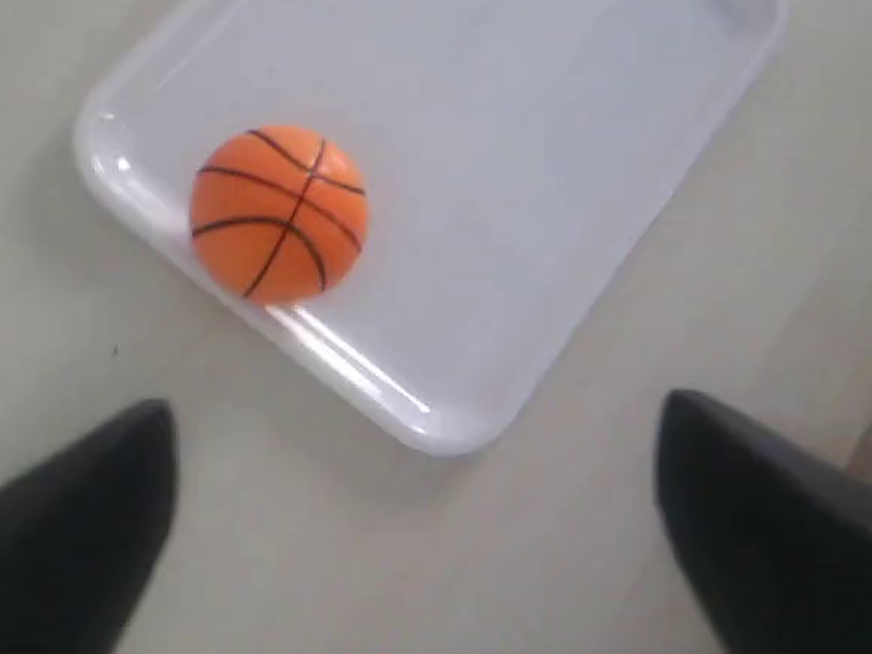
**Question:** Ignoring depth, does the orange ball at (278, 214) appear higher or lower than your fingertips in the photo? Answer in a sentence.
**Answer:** The orange ball at (278, 214) is higher in the photo.

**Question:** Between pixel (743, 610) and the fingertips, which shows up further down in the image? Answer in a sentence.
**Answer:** Pixel (743, 610) is further down in the image.

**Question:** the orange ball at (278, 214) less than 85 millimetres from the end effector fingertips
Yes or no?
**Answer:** No.

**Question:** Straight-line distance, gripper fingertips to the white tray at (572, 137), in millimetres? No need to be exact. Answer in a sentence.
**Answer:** Distance is 218 millimetres.

